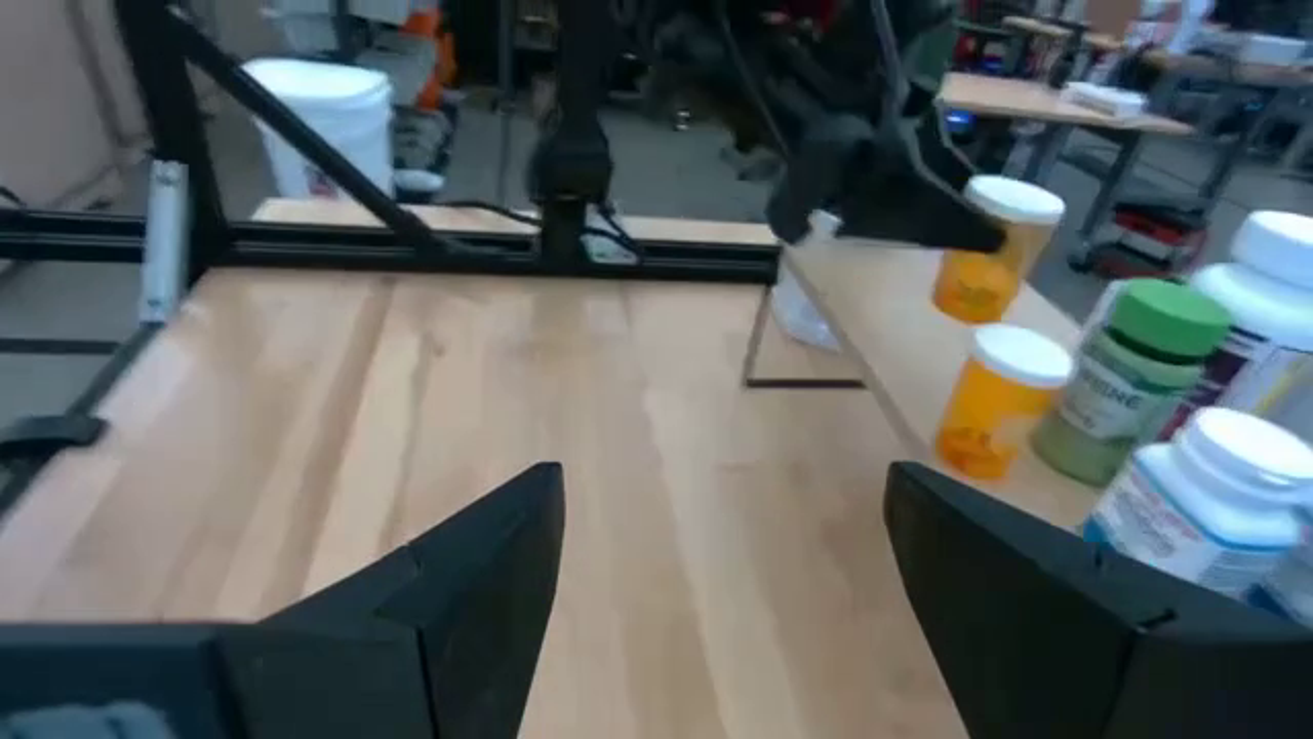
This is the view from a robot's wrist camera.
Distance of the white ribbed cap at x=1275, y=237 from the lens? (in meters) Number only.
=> 0.294
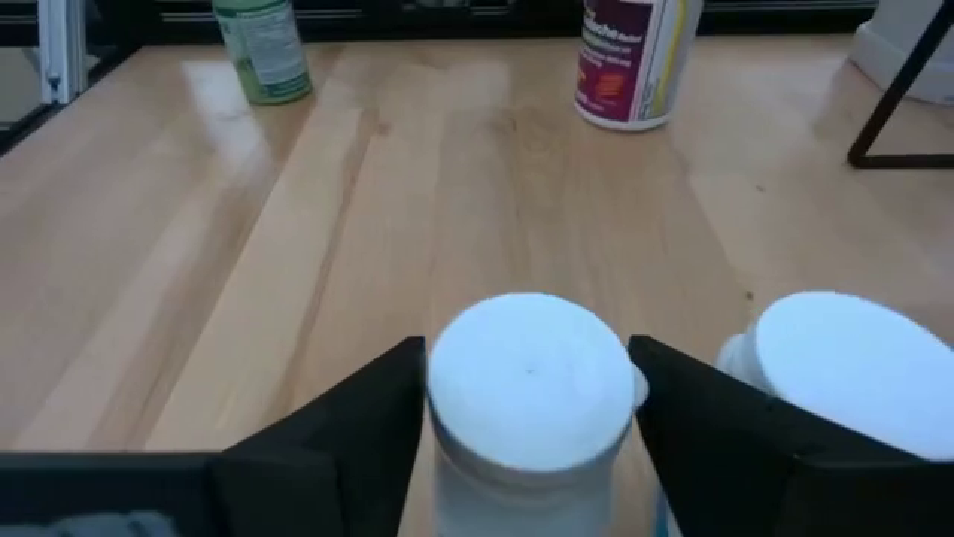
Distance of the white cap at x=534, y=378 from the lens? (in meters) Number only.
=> 0.083
